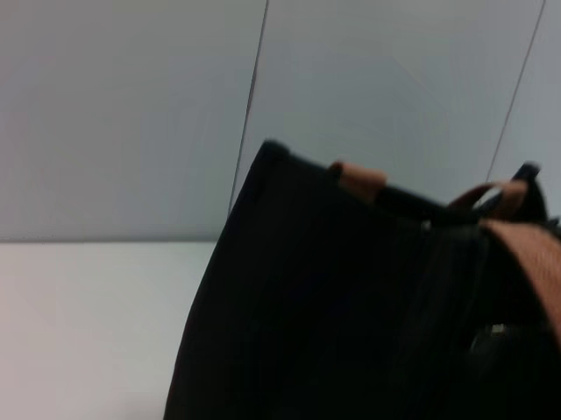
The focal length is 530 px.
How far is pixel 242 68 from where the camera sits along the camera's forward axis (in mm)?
599

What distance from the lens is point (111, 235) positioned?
60.9 centimetres

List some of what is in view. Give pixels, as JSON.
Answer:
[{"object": "bag", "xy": [351, 306]}, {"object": "strap", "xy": [359, 179]}]

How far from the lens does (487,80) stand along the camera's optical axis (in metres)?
0.734

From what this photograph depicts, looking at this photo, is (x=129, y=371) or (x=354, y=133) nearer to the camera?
(x=129, y=371)

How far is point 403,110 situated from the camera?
69.6 centimetres

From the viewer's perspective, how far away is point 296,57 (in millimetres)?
611

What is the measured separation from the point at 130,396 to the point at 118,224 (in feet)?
0.910

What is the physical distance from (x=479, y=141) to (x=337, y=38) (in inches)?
11.25

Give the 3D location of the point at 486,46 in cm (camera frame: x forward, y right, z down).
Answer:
(71.1, 28.0, -21.9)

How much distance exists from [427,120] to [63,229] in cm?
47.5

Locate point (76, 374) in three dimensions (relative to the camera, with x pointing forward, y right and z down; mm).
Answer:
(379, -139, 115)

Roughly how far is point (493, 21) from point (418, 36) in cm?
11.8

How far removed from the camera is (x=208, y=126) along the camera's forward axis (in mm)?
609

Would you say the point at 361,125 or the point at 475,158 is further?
the point at 475,158

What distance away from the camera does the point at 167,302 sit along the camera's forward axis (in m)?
0.498

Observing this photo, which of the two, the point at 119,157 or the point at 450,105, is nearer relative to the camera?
the point at 119,157

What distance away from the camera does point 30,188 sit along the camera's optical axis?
0.558 meters
